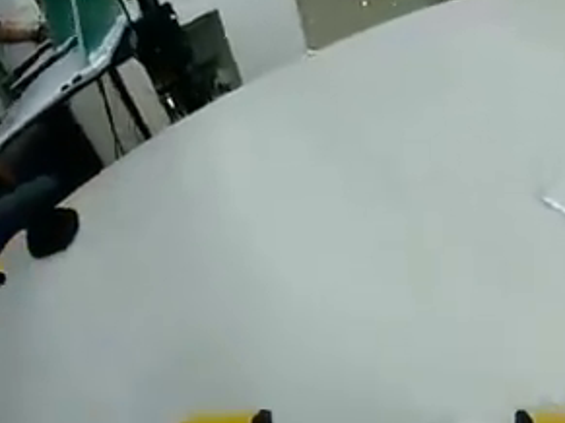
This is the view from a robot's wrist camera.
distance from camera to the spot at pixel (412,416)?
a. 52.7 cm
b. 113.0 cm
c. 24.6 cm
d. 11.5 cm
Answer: c. 24.6 cm
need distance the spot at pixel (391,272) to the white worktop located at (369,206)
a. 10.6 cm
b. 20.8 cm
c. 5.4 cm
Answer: a. 10.6 cm
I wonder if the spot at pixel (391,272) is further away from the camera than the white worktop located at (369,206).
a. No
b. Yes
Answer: a. No
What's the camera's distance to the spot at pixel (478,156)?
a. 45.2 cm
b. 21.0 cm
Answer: a. 45.2 cm
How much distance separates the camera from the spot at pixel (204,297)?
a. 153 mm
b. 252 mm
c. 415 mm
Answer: c. 415 mm
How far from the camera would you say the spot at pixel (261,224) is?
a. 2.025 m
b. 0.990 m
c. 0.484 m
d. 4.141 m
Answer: c. 0.484 m
